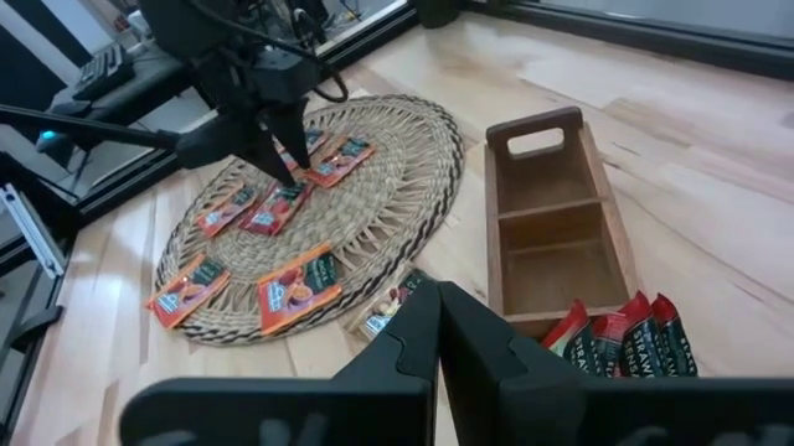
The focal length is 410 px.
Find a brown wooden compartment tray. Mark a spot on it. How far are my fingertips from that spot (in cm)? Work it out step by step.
Where the fingertips would meet: pixel (437, 293), depth ≈ 10.9 cm
Brown wooden compartment tray: pixel (561, 259), depth ≈ 27.2 cm
Forward = object depth - fingertip depth = 27.2 - 10.9 = 16.3 cm
Right of the fingertips ≈ 10.0 cm
Down from the fingertips ≈ 0.5 cm
Straight-line distance = √(forward² + right² + down²) = √(16.3² + 10.0² + 0.5²) = 19.1 cm
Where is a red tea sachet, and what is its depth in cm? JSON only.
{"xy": [679, 359], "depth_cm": 15.3}
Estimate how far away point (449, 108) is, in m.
0.474
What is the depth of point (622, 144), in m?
0.337
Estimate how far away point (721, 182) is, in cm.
28.0
